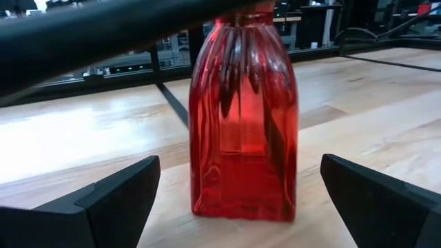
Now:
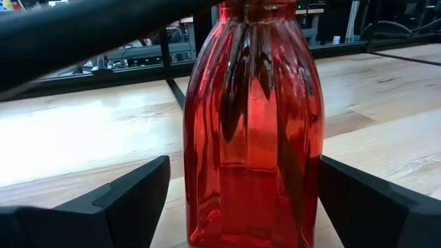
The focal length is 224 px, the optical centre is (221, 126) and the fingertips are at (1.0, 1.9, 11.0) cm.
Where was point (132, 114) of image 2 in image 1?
[127, 115]
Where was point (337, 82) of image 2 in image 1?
[314, 82]
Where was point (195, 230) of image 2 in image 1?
[198, 202]
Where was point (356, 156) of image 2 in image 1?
[332, 140]
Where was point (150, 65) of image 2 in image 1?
[140, 71]
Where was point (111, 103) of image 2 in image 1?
[104, 106]
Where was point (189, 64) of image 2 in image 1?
[178, 68]
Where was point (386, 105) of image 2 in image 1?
[355, 99]
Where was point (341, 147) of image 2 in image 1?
[319, 134]
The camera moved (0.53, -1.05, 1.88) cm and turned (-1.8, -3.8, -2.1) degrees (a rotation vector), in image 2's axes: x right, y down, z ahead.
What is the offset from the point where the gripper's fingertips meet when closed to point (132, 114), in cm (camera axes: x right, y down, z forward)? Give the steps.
In image 1: (127, 115)
Lens distortion: small
Corrected for the turn = (127, 115) rotated by (1.8, 3.8, 2.1) degrees = (144, 105)
Parallax in x = 144 - 132 = 12 px
Pixels from centre = 144 - 221 = -77 px
Depth = (focal length * move right - pixels from centre * move ahead) / parallax = (224 * 0.53 - (-77) * 1.88) / 12 = (118.72 - (-144.76)) / 12 = 263.48 / 12 = 22.0 cm
Right of the camera = (x - centre x) * depth / focal length = (132 - 221) * 22.0 / 224 = -8.7 cm
Down from the camera = (y - centre y) * depth / focal length = (114 - 126) * 22.0 / 224 = -1.2 cm
From the fingertips = (right, down, depth) - fingertips = (-8.7, -1.2, 22.0) - (1.0, 1.9, 11.0) = (-9.7, -3.1, 11.0) cm
Between the fingers? no
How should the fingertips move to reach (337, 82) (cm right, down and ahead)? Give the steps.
In image 1: (314, 82)
Lens distortion: small
Corrected for the turn = (314, 82) rotated by (1.8, 3.8, 2.1) degrees = (334, 77)
Parallax in y = 77 - 82 = -5 px, too small to triangulate
Estimated depth ~ 28.1 cm
Right of the camera = (x - centre x) * depth / focal length = (337 - 221) * 28.1 / 224 = 14.6 cm
Down from the camera = (y - centre y) * depth / focal length = (82 - 126) * 28.1 / 224 = -5.5 cm
From the fingertips = (right, down, depth) - fingertips = (14.6, -5.5, 28.1) - (1.0, 1.9, 11.0) = (13.6, -7.4, 17.1) cm
Between the fingers? no
